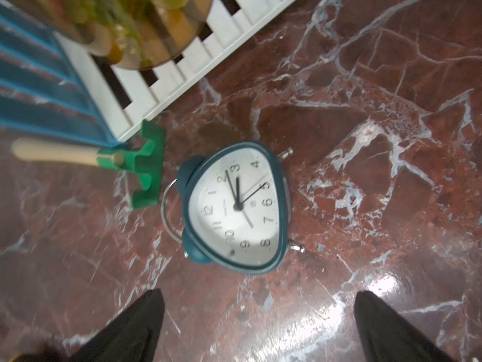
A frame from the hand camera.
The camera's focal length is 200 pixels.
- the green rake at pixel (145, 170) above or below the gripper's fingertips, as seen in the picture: above
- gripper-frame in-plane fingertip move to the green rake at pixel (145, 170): left 10.2 centimeters, then up 1.5 centimeters
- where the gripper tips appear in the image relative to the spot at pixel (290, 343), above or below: above
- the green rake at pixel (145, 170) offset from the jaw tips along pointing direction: 10.5 centimeters
